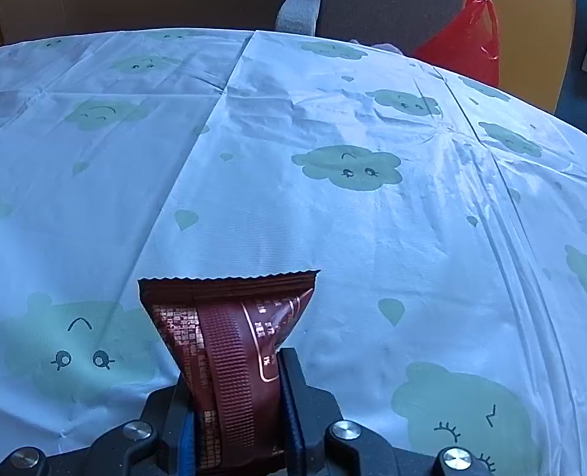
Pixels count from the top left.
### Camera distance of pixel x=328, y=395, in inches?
around 3.6 inches

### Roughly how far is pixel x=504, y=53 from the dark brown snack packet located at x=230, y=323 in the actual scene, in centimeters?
around 111.1 centimeters

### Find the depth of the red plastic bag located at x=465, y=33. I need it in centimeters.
around 52.7 centimeters

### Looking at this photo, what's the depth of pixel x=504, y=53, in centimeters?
around 83.3 centimeters

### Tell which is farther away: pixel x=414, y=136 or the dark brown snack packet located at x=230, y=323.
pixel x=414, y=136

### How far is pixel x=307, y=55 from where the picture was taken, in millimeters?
around 341 millimeters

